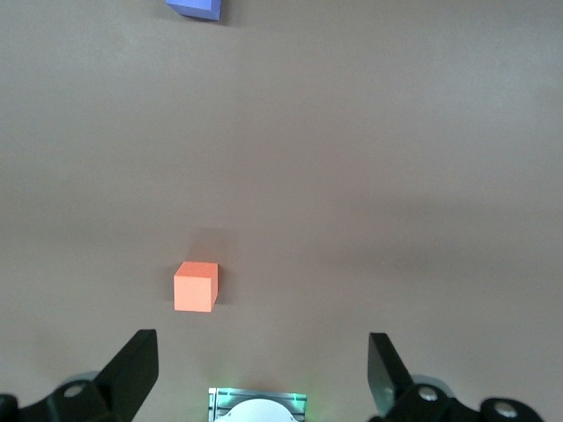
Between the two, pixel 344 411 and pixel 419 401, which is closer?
pixel 419 401

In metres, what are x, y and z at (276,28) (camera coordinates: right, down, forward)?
(-0.007, -0.272, 0.529)

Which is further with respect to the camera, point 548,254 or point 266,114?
point 548,254

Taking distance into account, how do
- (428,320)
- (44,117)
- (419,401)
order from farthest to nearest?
(428,320) → (44,117) → (419,401)

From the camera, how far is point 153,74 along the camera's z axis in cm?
54.9

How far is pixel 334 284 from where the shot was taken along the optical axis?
2.136 feet

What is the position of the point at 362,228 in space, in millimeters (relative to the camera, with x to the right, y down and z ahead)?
(140, 31, 620)

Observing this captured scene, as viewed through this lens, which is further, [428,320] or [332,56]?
[428,320]

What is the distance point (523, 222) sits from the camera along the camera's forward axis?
614mm

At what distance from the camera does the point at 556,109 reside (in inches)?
22.02

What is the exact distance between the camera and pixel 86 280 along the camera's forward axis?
65.1cm

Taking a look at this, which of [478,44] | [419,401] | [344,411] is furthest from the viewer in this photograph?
[344,411]

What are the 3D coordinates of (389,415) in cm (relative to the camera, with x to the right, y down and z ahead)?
(2.9, 5.6, 9.7)

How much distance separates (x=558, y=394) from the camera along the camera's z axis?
0.721m

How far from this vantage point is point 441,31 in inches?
20.79

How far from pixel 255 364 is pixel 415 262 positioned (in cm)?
36.3

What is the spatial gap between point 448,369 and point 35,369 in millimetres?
813

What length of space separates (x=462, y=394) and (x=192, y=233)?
631mm

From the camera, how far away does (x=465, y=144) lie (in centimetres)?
57.7

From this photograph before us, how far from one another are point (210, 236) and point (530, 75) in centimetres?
57.8

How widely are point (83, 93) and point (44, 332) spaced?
1.487ft

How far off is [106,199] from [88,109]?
0.481 feet

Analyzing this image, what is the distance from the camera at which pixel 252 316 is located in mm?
671
